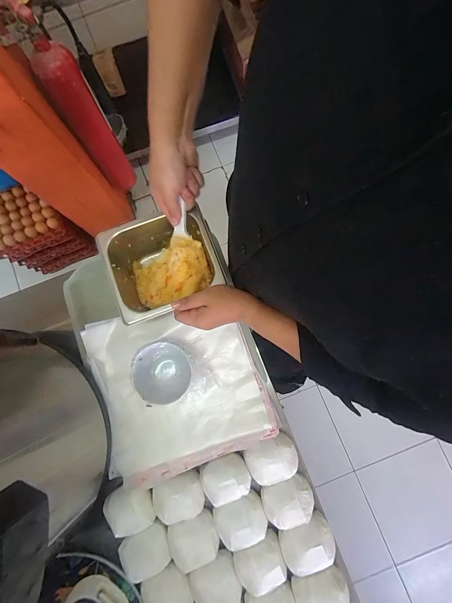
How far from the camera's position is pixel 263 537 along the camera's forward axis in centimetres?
44.7

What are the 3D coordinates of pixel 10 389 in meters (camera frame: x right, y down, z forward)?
(-0.306, 0.126, 0.402)

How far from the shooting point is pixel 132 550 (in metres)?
0.444

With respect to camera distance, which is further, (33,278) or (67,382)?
(33,278)

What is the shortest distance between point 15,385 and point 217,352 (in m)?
0.309

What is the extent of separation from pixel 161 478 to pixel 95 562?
15.2 cm

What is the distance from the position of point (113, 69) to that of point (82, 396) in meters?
1.613

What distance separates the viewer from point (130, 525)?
1.475 feet

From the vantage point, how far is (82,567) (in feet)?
1.404

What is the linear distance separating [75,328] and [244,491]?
395mm

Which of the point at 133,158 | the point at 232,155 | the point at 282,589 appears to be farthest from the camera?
the point at 232,155

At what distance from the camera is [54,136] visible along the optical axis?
0.791 meters

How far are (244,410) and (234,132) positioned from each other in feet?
4.665

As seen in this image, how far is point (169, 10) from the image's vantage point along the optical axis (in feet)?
0.918

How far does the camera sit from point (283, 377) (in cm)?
85.2

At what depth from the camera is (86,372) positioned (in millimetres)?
514

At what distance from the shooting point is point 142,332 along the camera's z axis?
52.2cm

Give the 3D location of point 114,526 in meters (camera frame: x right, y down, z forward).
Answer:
(-0.175, 0.353, 0.444)

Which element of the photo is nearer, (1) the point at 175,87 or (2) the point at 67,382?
(1) the point at 175,87

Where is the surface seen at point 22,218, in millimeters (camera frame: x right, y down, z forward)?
(-808, -329, 1122)

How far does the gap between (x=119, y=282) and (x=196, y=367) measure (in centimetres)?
18.8

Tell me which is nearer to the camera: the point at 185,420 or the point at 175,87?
the point at 175,87

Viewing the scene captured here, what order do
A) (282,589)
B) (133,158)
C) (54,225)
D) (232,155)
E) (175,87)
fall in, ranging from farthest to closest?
(232,155)
(133,158)
(54,225)
(282,589)
(175,87)
